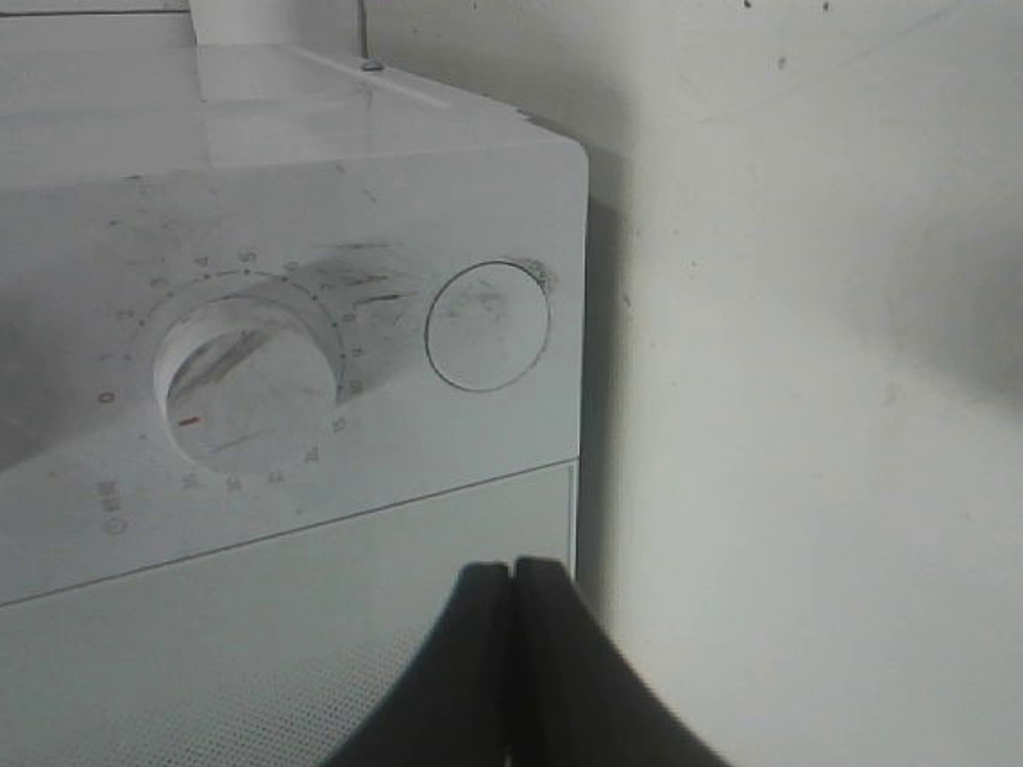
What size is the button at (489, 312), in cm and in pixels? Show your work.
True size ≈ 3.5 cm
Edge pixels: (489, 261), (489, 390)
Size in the image = 390 - 261 = 129 px
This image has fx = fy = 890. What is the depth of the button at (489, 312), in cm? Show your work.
Distance from the camera = focal length × true size / size in the image = 890 × 3.5 / 129 = 24.1 cm
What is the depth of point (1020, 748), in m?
0.162
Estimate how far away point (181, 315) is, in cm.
19.9
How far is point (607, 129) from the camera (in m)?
0.252
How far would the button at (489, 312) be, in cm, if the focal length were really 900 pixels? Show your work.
Distance from the camera = focal length × true size / size in the image = 900 × 3.5 / 129 = 24.4 cm
